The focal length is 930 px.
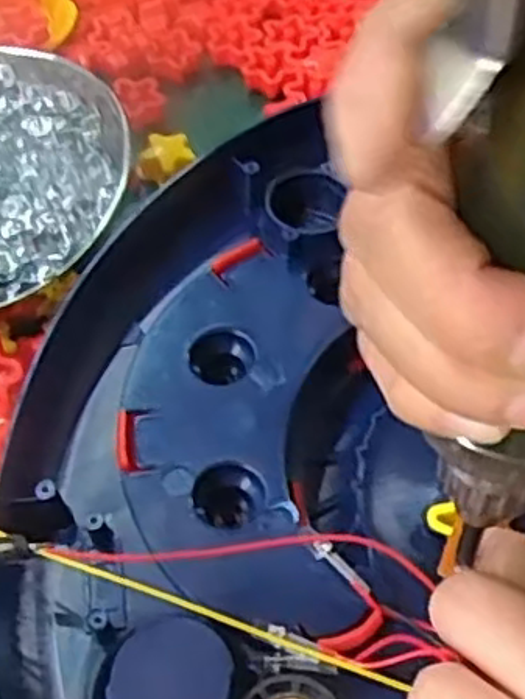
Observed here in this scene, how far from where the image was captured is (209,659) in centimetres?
23.6

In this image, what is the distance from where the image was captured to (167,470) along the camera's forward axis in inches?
11.05

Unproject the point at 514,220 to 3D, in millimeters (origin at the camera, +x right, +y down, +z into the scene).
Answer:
(42, -22, 161)

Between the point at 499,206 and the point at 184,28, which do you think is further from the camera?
the point at 184,28

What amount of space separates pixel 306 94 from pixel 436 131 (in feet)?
0.940

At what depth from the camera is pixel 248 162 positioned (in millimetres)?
331

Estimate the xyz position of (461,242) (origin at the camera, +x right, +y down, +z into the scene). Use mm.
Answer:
(34, -18, 161)

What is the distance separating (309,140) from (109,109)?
80mm

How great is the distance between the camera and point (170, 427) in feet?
0.948

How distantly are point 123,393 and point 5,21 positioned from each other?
0.702ft

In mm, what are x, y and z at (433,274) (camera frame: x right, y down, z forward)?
(29, -13, 159)

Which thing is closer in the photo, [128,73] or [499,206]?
[499,206]

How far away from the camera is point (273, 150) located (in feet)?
1.107

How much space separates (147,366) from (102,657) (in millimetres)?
94

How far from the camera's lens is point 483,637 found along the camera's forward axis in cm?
21.0

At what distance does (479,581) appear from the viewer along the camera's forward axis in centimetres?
22.0

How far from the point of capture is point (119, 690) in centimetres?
23.3

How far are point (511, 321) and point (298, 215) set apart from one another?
0.204m

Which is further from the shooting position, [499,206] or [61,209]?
[61,209]

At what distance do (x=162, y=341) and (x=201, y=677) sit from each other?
0.115 metres

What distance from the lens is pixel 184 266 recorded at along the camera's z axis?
0.332 metres

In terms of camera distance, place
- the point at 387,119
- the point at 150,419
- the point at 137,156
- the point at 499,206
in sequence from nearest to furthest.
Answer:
the point at 387,119 < the point at 499,206 < the point at 150,419 < the point at 137,156

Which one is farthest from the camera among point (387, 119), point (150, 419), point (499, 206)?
point (150, 419)
